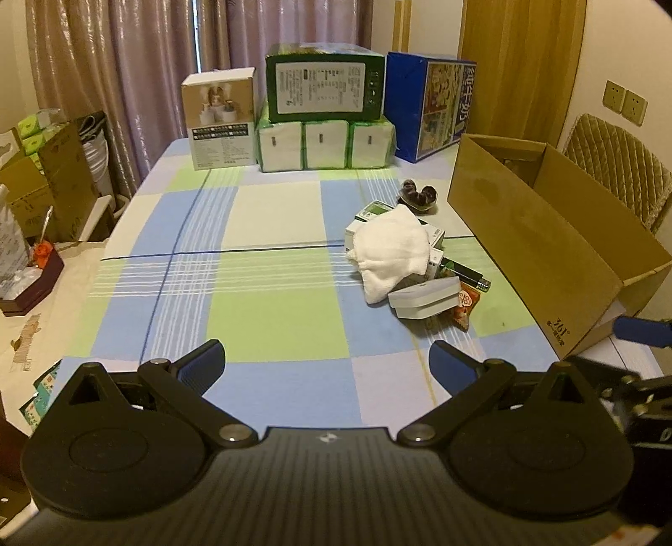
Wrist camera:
Prompt: Tell me if the white cloth @ (391, 252) is beyond 56 centimeters from the camera. (yes/no)
Response: No

Prompt: From the viewpoint of this shot, is the flat grey case @ (424, 296) under 20 centimeters away? (yes/no)
Response: No

Prompt: Who's closer to the camera, the checked worktop @ (273, 319) or the surface at (487, 126)?
Response: checked worktop @ (273, 319)

Prompt: Which has the larger distance to the camera, the surface at (490, 29) or the surface at (332, 408)?
Response: surface at (490, 29)

Prompt: For this image, determine the depth of the surface at (324, 27). [centimetres] Number only.
Response: 117.9

Prompt: If I'm looking through this camera, how far away is the surface at (159, 337)? [centimetres] Number only.
Response: 30.7

Prompt: How much distance separates the camera from the surface at (211, 230)? [centimetres] Number only.
Response: 44.5

Prompt: If I'm looking through this camera, how far away is the surface at (335, 66)? [centimetres] Number only.
Response: 45.0

